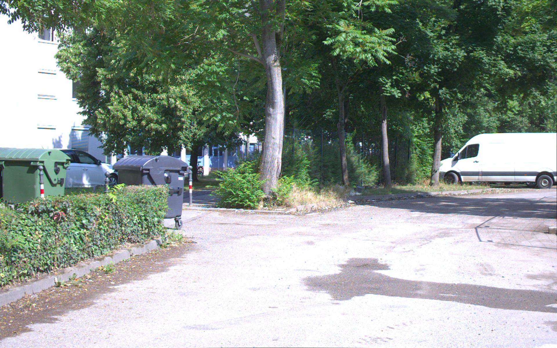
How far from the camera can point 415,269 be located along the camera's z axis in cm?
1479

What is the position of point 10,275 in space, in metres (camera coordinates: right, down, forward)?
(-2.62, 1.02, 9.81)

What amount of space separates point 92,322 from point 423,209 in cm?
2162

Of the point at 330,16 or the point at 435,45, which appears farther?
the point at 435,45

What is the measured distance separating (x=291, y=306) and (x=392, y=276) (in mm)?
3516

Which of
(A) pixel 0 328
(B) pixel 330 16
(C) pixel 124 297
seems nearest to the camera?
(A) pixel 0 328

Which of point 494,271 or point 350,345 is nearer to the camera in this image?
point 350,345

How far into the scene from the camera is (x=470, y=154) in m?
48.1

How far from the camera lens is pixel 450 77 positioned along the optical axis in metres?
35.1

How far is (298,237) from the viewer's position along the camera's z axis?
65.7ft

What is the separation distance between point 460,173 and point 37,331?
40.9 metres

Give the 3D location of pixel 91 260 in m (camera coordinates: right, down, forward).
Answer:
(-2.28, 1.10, 12.21)

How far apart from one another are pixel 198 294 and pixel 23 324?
2.88 m

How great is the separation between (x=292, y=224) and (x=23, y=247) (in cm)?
1387

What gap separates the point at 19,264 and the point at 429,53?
21.1 metres

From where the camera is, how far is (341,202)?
28635mm

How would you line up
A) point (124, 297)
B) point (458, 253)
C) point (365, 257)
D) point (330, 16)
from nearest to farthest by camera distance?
point (124, 297) → point (365, 257) → point (458, 253) → point (330, 16)

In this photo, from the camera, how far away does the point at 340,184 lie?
1276 inches

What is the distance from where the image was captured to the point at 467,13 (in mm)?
34409

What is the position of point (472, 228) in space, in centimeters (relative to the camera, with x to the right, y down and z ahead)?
(460, 135, 2336)

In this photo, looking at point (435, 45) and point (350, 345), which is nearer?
point (350, 345)

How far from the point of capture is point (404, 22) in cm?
2887

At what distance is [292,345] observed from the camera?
867cm
